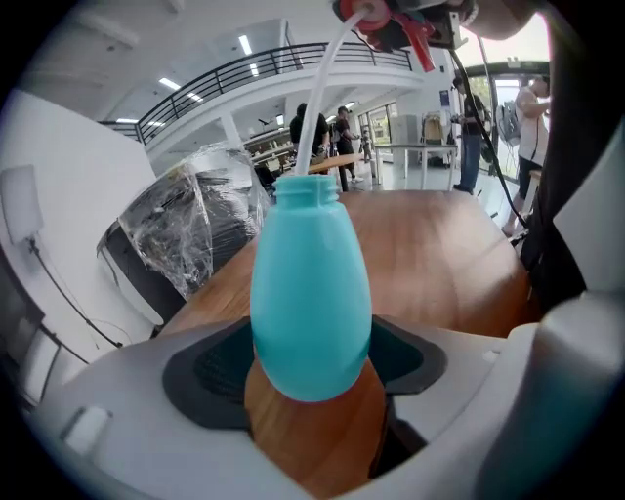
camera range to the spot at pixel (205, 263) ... 415 mm
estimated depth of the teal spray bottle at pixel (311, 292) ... 57 mm
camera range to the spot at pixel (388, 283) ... 185 mm
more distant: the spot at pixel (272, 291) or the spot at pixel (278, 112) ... The spot at pixel (278, 112)
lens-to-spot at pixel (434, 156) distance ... 2680 mm
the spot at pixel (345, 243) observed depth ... 62 mm
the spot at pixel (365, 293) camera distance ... 66 mm
